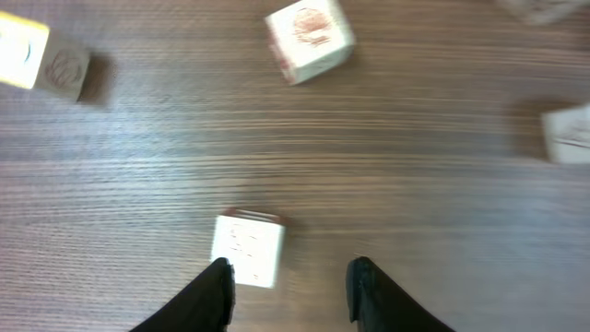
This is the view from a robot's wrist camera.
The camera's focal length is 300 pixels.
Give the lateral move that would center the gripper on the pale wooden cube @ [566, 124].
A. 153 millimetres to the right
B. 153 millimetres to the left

A. 153 millimetres to the right

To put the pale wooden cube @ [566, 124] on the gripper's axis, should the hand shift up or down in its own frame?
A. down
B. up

B. up

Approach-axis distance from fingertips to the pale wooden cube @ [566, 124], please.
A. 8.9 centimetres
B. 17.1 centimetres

A. 8.9 centimetres

